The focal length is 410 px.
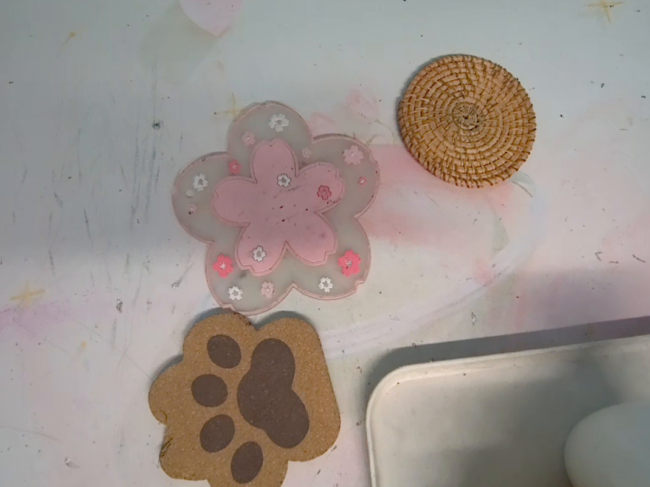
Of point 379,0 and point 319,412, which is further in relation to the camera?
point 379,0

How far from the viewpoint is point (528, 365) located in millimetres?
282

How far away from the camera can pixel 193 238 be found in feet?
0.993

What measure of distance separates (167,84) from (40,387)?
22.7cm

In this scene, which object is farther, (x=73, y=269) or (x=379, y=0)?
(x=379, y=0)

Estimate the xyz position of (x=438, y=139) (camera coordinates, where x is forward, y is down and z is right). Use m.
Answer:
(0.326, -0.074, 0.089)

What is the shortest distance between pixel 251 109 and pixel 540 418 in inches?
11.87

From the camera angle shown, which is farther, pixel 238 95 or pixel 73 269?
pixel 238 95

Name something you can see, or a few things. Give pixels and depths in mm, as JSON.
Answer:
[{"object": "paw coaster", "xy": [244, 411], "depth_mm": 270}]

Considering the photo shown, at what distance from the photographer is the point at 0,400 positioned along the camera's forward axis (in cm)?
26.9

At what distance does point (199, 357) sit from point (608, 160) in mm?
346

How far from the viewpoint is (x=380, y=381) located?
10.99 inches

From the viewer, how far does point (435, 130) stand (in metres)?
0.328

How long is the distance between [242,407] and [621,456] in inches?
8.67

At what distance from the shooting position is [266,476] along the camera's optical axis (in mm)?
259

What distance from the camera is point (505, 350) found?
0.287m

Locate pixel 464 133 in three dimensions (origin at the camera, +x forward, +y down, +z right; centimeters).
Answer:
(32.8, -7.9, 11.0)

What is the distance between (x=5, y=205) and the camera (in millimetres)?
306
